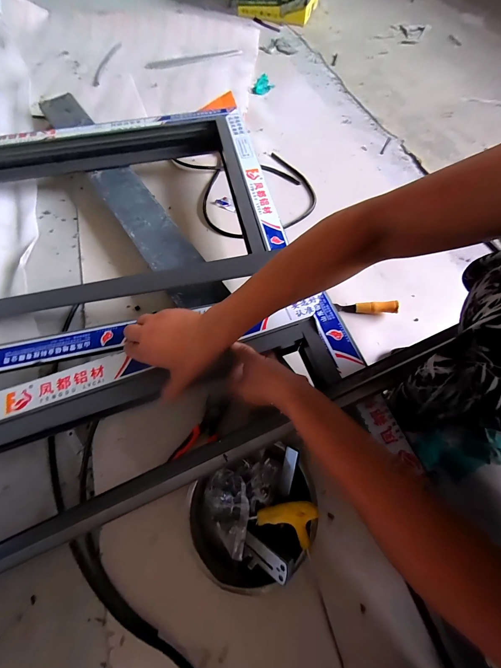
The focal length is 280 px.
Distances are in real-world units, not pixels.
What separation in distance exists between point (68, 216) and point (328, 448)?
2.625 feet

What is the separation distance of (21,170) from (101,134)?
0.24m

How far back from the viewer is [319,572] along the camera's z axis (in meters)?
0.43

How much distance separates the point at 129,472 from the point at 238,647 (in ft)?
0.90

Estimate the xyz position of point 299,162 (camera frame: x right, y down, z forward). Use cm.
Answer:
(14.1, -50.8, 78.4)

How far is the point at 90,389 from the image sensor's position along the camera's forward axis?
374 mm

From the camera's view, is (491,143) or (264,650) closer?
(264,650)

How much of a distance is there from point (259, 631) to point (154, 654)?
0.14 m

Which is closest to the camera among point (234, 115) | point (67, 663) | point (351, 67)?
point (67, 663)

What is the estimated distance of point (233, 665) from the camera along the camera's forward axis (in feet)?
1.28

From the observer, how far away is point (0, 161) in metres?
0.62

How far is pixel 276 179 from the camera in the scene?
29.78 inches

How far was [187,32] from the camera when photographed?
1.02 metres

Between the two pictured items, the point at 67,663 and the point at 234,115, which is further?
the point at 234,115

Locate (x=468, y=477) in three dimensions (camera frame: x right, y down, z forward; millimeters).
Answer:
(362, 234, 491)

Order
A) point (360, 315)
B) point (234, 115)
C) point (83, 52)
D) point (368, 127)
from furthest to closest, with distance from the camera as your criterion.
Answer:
1. point (83, 52)
2. point (368, 127)
3. point (234, 115)
4. point (360, 315)

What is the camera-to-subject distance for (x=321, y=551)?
1.429 feet

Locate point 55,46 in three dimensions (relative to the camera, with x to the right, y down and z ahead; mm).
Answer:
(-887, -1308, 1146)

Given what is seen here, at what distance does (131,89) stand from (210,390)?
1.12m

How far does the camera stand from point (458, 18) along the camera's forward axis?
3.787 ft

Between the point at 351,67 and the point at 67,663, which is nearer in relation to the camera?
the point at 67,663

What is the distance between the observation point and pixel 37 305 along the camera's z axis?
50.6 cm

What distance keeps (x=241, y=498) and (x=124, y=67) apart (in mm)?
1464
